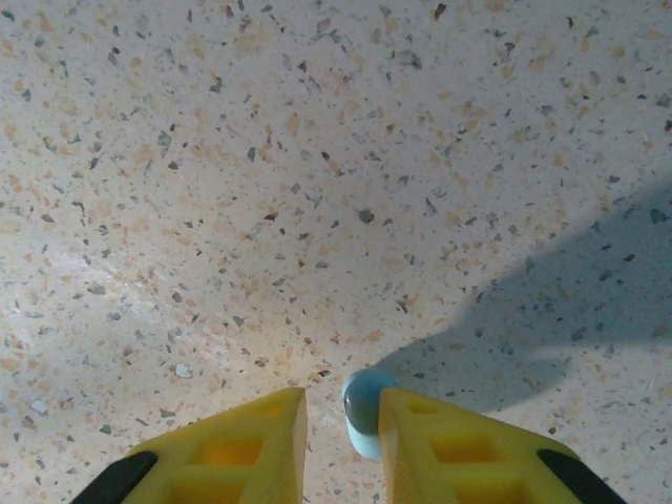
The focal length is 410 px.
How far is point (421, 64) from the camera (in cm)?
9.3
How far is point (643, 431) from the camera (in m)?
0.110
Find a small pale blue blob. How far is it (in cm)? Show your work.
Location: (362, 387)
Endpoints: (355, 448), (373, 368)
Size in pixels = √((373 − 355)² + (448 − 368)²) = 82 px
True size ≈ 2.1 cm
Depth = focal length × true size / size in pixels = 410 × 2.1 / 82 = 10.5 cm
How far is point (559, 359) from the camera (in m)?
0.106
